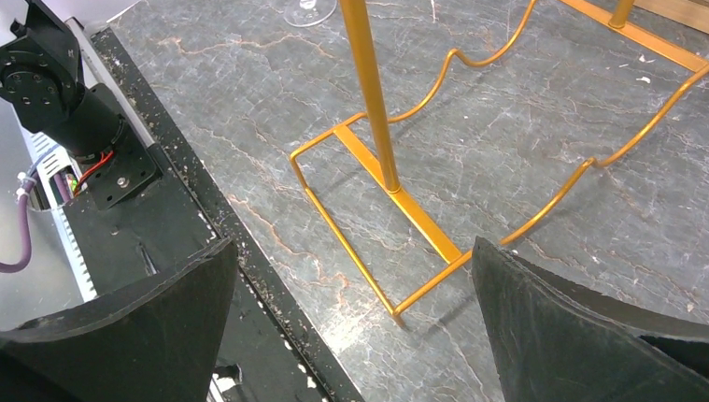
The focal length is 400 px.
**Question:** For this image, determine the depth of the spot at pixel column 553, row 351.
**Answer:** About 8.8 cm.

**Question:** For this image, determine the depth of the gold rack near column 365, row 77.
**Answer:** About 19.0 cm.

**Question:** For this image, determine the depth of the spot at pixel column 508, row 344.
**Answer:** About 11.4 cm.

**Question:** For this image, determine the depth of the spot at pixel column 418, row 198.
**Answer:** About 34.1 cm.

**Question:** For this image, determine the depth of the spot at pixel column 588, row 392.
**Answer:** About 7.5 cm.

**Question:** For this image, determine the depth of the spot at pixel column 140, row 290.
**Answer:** About 9.6 cm.

